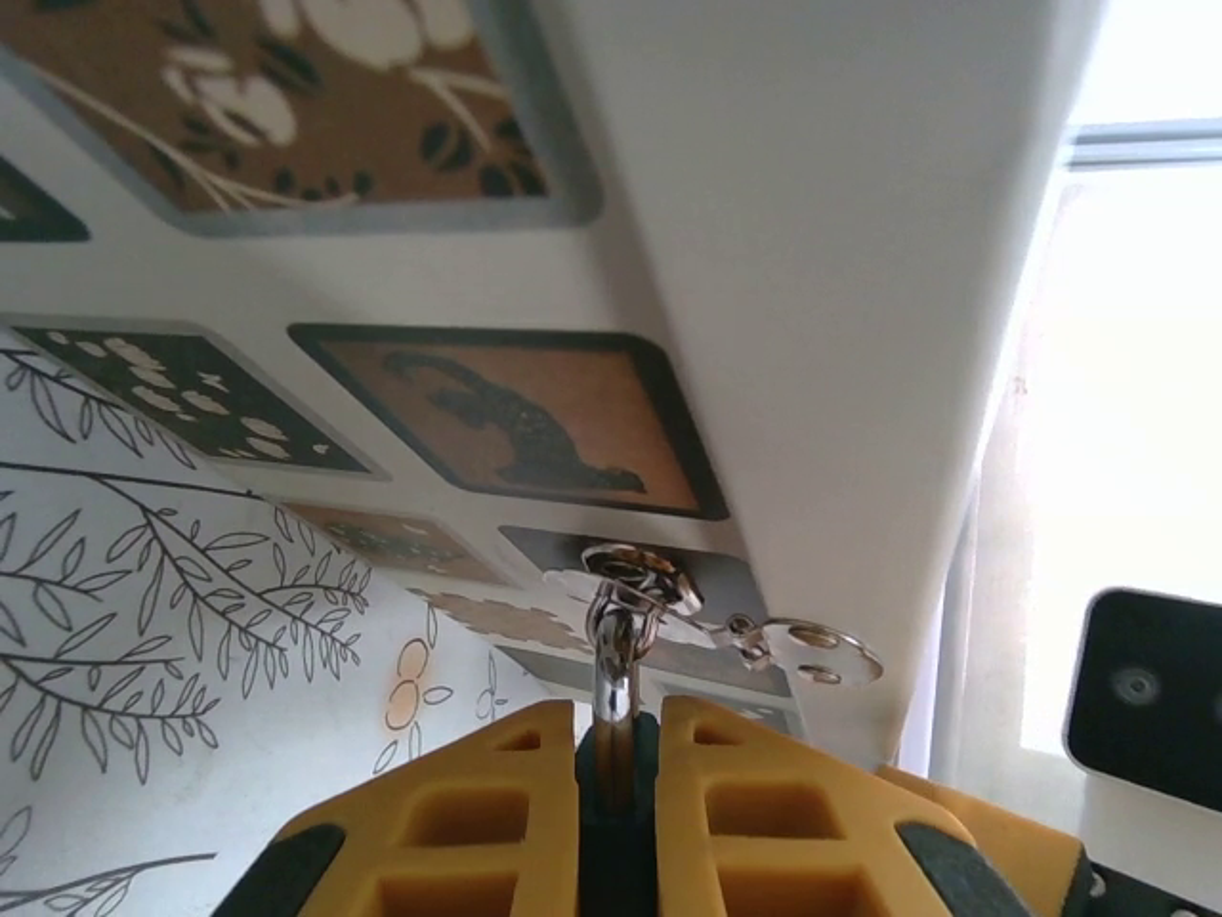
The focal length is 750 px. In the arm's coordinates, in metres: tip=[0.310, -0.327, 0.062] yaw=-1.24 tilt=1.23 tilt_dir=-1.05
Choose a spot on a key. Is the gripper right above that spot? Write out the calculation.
Key: pixel (611, 660)
Spot straight below the gripper: (299, 671)
Error right in the picture: about -0.007 m, after correcting for the viewing angle (in raw pixels, the point is right of the landing spot)
Error up in the picture: about 0.015 m
Picture right, in the arm's axes = (cos(yaw), sin(yaw)) = (cos(-1.24), sin(-1.24)) = (0.325, -0.946)
Picture up, in the arm's axes = (-sin(yaw), cos(yaw)) = (0.946, 0.325)
Move = error right * picture right + error up * picture up = -0.007 * (0.325, -0.946) + 0.015 * (0.946, 0.325) = (0.012, 0.011) m
New position = tip + move = (0.310, -0.327) + (0.012, 0.011) = (0.322, -0.316) m
Distance to move = sqrt(0.012^2 + 0.011^2) = 0.016 m
Lined up (within 0.02 m)? 0.016 < 0.02, so yes
